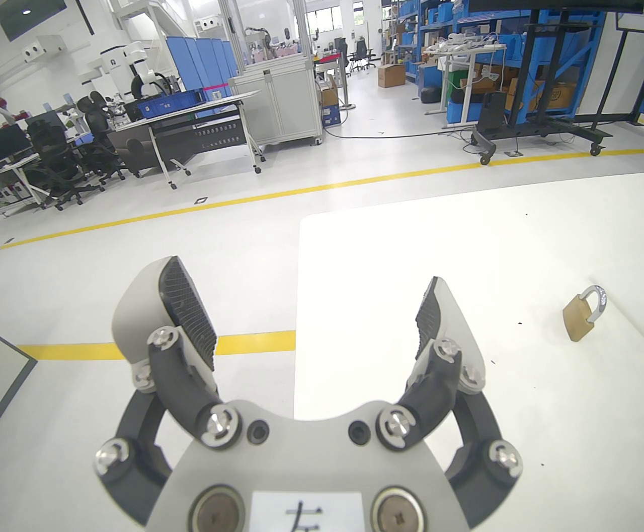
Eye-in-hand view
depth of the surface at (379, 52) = 6.10 meters
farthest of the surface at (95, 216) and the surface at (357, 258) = the surface at (95, 216)
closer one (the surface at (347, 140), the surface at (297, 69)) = the surface at (297, 69)
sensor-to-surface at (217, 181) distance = 2.71 meters
